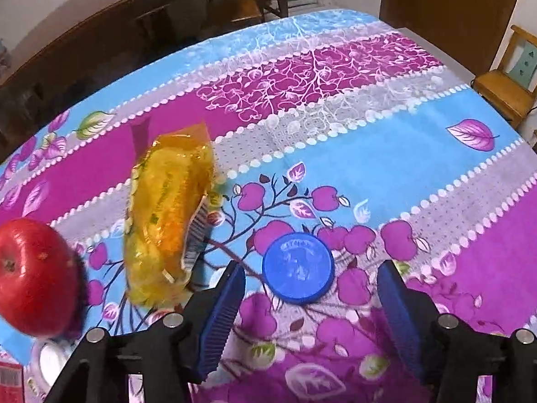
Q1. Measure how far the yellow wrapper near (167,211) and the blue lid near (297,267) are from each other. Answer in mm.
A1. 77 mm

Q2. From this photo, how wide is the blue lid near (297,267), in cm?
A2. 4.1 cm

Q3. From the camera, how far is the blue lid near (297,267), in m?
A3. 0.147 m

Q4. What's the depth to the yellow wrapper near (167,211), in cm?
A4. 13.6 cm

